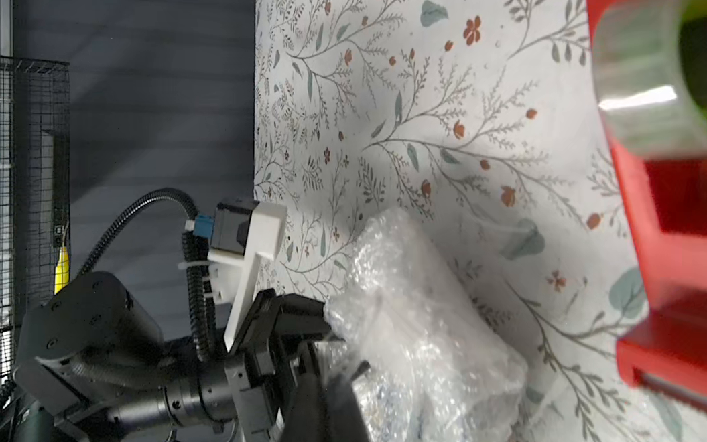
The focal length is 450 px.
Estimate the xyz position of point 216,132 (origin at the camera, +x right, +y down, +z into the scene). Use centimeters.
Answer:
(-24.3, -14.8, 77.4)

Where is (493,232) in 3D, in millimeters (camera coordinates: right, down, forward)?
(83, 4, 278)

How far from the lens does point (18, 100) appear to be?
2.040 ft

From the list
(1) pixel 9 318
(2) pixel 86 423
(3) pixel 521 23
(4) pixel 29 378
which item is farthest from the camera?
(1) pixel 9 318

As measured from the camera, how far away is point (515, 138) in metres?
0.26

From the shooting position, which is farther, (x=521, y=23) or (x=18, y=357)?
(x=18, y=357)

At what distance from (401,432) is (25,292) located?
0.66m

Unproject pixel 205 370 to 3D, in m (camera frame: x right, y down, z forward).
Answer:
(-0.098, 0.089, 0.311)

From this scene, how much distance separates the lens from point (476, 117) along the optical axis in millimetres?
280

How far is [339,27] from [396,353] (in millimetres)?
304

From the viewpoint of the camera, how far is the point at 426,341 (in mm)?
237

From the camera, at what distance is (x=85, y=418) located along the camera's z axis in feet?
0.96

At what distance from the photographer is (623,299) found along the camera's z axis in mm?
214

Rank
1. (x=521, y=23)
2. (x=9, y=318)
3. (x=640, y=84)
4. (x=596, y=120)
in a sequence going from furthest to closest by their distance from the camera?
(x=9, y=318) → (x=521, y=23) → (x=596, y=120) → (x=640, y=84)

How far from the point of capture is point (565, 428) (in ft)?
0.82

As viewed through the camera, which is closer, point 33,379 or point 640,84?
point 640,84

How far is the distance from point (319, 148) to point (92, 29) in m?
0.46

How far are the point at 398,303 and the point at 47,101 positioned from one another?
652 mm

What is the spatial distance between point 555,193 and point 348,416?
7.50 inches

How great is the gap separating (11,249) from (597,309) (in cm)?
74.6

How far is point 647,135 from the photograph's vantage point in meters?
0.13

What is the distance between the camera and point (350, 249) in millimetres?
448

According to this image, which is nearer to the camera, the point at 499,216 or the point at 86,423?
the point at 499,216
